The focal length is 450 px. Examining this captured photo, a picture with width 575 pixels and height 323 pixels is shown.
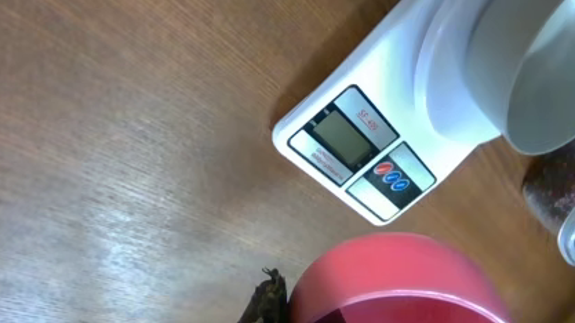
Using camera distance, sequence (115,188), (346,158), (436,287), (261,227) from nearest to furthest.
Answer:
(436,287), (115,188), (346,158), (261,227)

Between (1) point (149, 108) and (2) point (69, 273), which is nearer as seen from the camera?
(1) point (149, 108)

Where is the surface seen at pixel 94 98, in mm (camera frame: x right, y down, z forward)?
(-96, -31, 225)

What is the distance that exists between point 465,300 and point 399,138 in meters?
0.238

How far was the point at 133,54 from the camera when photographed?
0.222 metres

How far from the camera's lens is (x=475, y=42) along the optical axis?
0.838 feet

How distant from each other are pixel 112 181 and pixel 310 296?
202 millimetres

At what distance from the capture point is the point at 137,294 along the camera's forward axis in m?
0.311

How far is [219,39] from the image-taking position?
0.777 ft

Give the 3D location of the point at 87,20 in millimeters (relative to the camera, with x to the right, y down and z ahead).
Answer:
(-91, -64, 204)

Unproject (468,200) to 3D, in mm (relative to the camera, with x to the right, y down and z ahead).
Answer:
(181, 39, 442)

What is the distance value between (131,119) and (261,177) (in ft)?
0.318

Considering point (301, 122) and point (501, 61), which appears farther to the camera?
point (301, 122)

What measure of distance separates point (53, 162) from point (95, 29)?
0.074 meters

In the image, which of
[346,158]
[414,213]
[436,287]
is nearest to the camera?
[436,287]

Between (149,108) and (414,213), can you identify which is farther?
(414,213)

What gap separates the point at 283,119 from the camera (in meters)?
0.277

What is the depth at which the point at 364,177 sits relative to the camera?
1.067 feet

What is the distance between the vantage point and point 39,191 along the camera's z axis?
0.239m

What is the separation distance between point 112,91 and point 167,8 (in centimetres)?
5.0

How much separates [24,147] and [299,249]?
0.697 feet

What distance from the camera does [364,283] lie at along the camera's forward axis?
0.266 feet

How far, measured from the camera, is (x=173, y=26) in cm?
22.2
